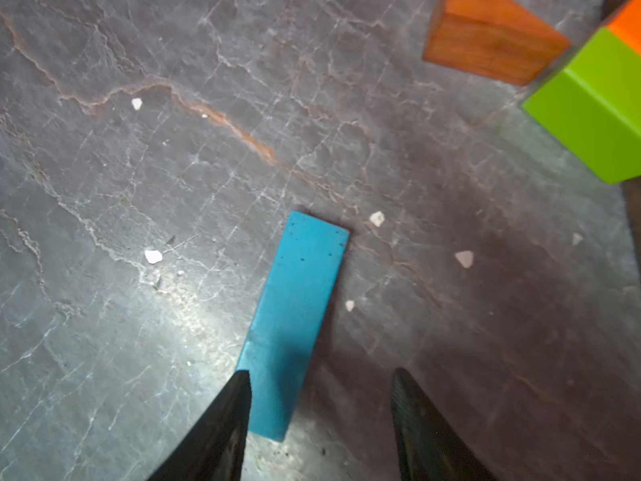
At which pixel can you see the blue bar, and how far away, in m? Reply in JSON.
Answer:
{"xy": [295, 300], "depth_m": 0.121}

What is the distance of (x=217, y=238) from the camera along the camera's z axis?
138mm

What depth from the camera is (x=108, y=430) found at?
12.7cm

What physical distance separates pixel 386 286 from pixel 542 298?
3.11 inches

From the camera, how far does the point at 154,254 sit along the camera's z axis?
0.137 meters

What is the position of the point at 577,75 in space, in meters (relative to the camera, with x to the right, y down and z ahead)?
(0.116, -0.070, 0.122)

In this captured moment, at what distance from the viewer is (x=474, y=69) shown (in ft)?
0.488

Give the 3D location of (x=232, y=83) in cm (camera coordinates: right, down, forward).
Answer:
(-4.9, -8.1, 14.8)

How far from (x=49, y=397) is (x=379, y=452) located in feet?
0.518

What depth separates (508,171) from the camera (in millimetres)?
145

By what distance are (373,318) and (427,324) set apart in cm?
2.7

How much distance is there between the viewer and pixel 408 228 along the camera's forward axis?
0.141m

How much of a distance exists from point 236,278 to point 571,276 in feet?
0.559

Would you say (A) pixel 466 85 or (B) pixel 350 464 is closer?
(B) pixel 350 464

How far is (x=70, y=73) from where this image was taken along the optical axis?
14.7cm

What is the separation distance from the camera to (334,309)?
0.135 metres
